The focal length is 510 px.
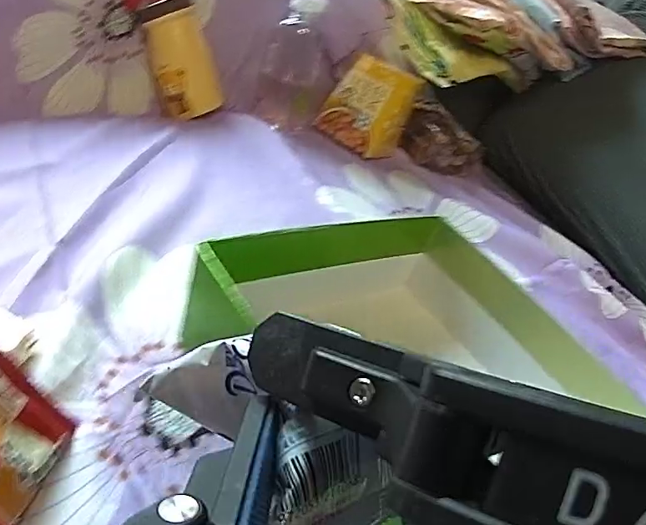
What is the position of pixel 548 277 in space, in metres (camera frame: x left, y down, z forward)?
(-0.254, 0.015, 0.538)

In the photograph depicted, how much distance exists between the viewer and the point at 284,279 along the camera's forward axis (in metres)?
0.31

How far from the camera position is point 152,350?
0.28m

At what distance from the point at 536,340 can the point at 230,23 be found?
480mm

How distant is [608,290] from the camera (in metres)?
0.58

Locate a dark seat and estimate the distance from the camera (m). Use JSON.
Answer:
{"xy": [631, 155], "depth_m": 0.653}

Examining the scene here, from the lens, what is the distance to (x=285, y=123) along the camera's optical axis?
1.939ft

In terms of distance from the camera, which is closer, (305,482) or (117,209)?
(305,482)

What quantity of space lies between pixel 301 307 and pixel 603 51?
0.67 m

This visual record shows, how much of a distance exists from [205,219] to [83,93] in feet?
0.82

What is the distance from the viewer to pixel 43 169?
380 millimetres

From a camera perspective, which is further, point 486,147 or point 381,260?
point 486,147

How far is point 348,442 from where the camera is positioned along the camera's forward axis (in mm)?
113

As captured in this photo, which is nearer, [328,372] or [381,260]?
[328,372]

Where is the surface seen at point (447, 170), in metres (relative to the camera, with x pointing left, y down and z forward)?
(-0.170, -0.126, 0.679)

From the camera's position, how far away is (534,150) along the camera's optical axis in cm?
74.6

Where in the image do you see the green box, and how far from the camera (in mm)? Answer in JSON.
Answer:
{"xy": [340, 244], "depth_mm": 324}

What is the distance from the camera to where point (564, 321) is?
490 millimetres

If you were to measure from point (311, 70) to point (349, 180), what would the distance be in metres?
0.16
